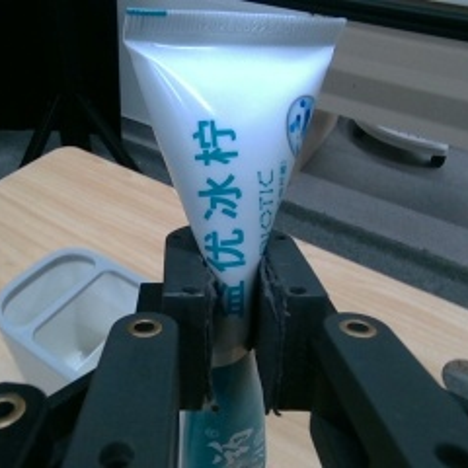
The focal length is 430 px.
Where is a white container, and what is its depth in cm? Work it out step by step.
Location: (59, 307)
Edges: (20, 369), (98, 255)
Size in the image = √((98 - 20)² + (369 - 255)²) = 138 px
Real size ≈ 8.7 cm
Distance from the camera = focal length · real size / size in the image = 430 · 8.7 / 138 = 27.1 cm
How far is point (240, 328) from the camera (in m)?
0.093
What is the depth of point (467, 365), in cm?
35.8
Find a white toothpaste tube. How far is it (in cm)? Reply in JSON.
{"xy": [231, 67], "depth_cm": 7.8}
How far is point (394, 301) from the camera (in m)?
0.411
